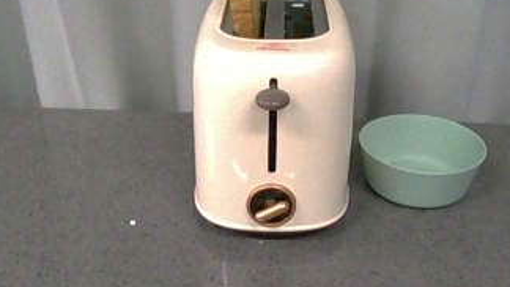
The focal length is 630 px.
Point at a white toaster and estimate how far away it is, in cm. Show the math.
Location: (276, 92)
Edges: (194, 108), (351, 108)
Size in the image = 351 - 194 = 157 px
Actual size ≈ 12.0 cm
Depth = focal length * actual size / size in the image = 630 * 12.0 / 157 = 48.2 cm
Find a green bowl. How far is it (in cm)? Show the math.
Location: (422, 158)
Edges: (364, 160), (484, 160)
Size in the image = 484 - 364 = 120 px
Actual size ≈ 11.6 cm
Depth = focal length * actual size / size in the image = 630 * 11.6 / 120 = 60.9 cm
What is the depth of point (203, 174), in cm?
51.3
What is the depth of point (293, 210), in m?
0.503
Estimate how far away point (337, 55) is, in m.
0.461
